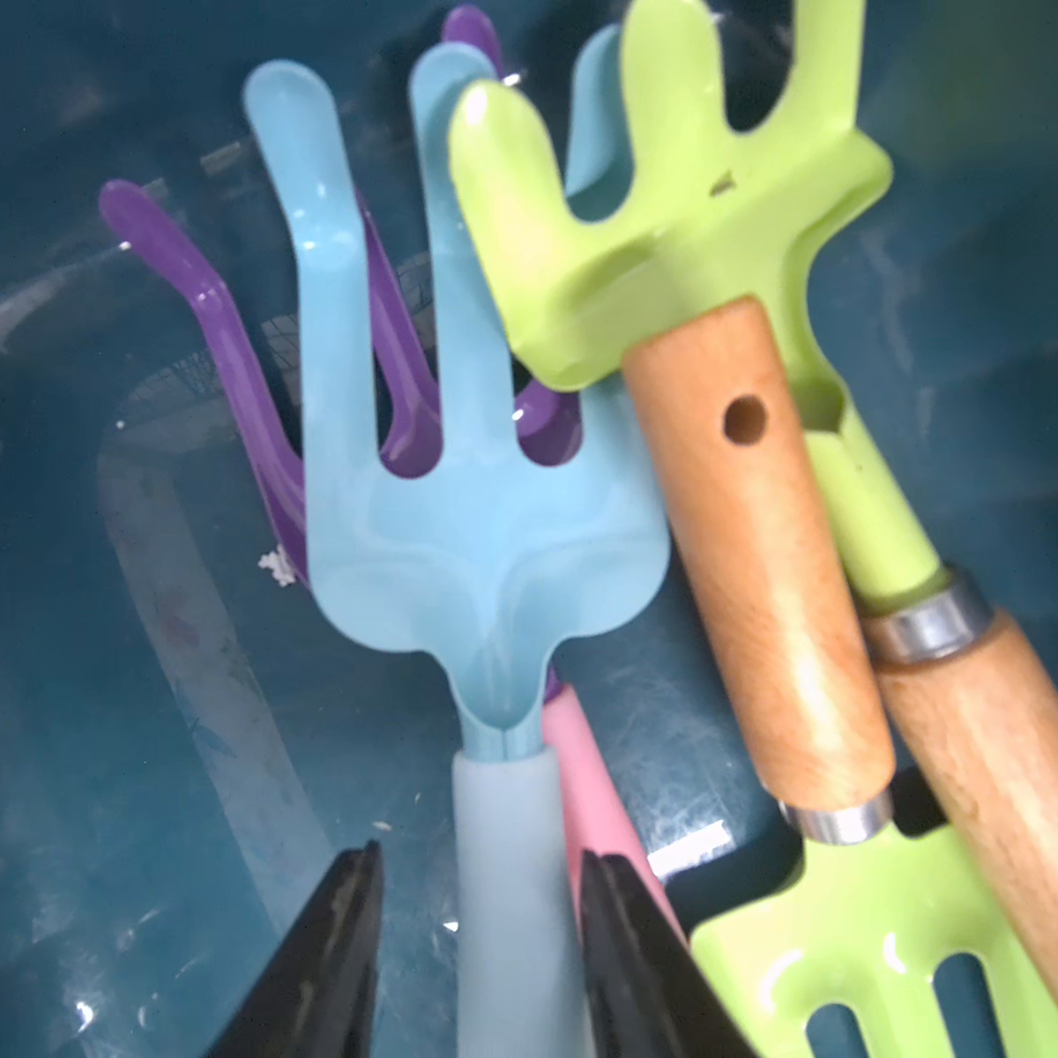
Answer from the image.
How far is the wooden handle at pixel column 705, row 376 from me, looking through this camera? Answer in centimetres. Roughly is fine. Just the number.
9
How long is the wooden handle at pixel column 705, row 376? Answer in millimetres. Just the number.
76
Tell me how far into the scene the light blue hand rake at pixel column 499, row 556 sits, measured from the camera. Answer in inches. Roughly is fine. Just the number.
4
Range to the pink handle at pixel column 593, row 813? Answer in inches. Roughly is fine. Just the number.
4
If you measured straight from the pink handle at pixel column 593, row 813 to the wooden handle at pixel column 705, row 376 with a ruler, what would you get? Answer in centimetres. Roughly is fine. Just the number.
7
